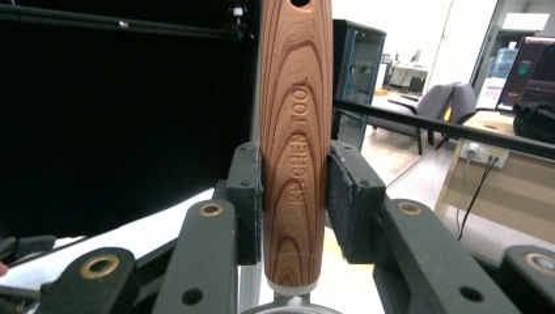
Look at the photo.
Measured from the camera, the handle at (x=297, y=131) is 92 millimeters away.
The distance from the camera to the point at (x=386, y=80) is 4947 millimeters.
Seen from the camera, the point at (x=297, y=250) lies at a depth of 102 millimeters.
